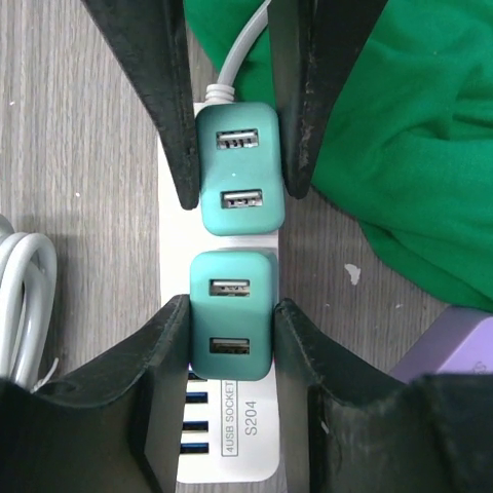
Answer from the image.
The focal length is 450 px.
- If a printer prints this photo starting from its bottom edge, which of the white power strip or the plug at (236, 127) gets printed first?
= the white power strip
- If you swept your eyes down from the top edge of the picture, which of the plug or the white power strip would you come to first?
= the plug
